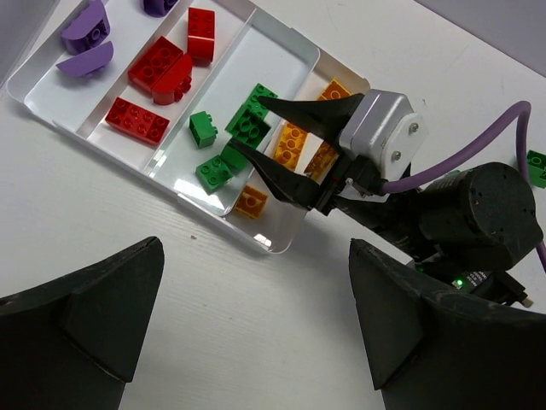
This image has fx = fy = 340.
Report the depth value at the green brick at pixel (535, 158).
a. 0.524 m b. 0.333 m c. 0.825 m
a

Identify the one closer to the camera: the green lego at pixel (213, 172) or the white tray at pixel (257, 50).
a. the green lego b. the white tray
a

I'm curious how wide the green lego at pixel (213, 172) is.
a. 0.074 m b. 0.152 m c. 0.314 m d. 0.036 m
d

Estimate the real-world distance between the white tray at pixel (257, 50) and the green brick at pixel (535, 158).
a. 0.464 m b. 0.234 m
a

